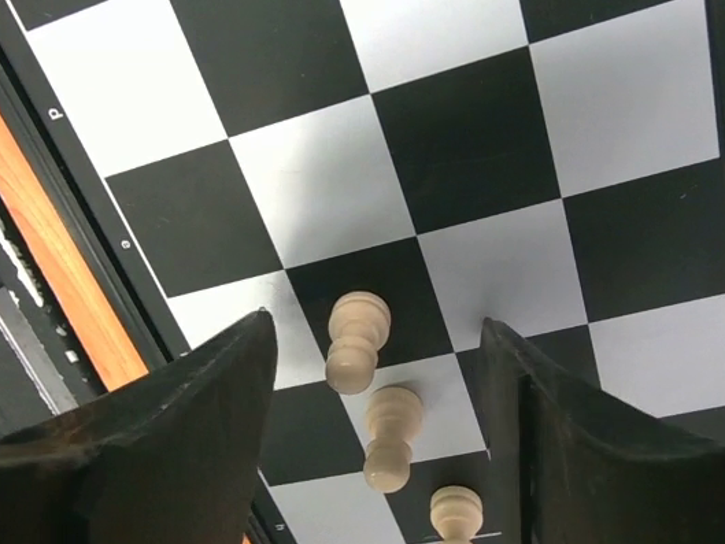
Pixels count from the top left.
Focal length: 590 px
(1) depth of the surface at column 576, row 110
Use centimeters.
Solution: About 12.5 centimeters.
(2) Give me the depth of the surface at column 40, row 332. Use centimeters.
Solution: Roughly 20.2 centimeters from the viewpoint.
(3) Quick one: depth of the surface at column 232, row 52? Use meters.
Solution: Maybe 0.130 meters.
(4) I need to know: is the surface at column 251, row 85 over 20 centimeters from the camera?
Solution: nope
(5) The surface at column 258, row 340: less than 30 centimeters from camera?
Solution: yep
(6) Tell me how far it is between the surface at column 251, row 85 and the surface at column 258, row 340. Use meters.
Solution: ~0.057 meters
